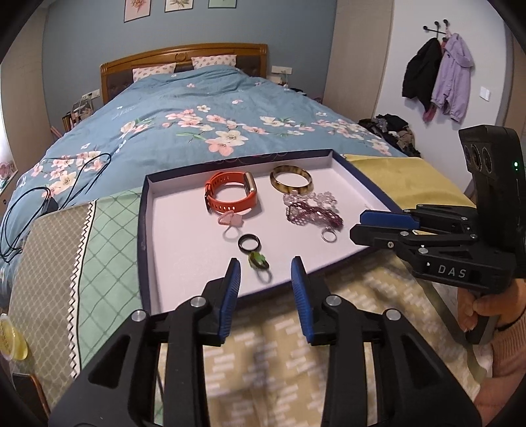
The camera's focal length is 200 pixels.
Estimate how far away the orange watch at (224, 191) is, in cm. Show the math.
True size ≈ 6.0 cm
Edges: (204, 192), (256, 191)
Size in pixels = √((256 − 204)² + (192 − 191)²) = 52 px
Distance = focal length × true size ÷ size in pixels = 200 × 6.0 ÷ 52 = 23.1 cm
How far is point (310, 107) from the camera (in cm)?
103.1
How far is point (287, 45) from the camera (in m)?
1.747
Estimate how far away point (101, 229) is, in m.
0.193
